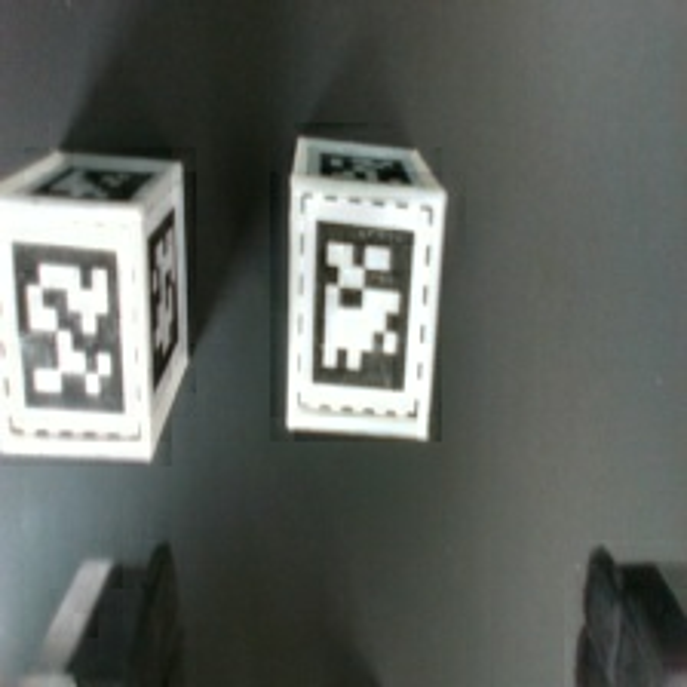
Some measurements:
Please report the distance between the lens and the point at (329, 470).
Around 0.141 m
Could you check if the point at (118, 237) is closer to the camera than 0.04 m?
No
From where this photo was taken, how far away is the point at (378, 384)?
Around 0.104 m
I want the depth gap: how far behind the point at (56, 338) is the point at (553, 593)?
Around 0.057 m
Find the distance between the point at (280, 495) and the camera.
Around 0.142 m
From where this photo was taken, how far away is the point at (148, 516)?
Around 0.141 m
